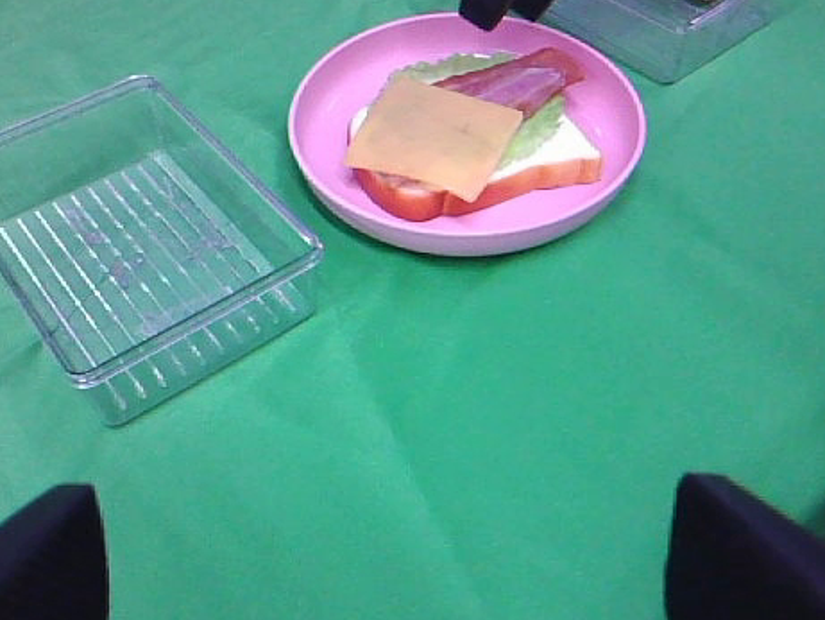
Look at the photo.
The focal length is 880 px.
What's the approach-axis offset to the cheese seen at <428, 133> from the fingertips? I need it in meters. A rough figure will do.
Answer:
Estimated 0.42 meters.
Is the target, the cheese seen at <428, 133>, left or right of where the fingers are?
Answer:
Should be right.
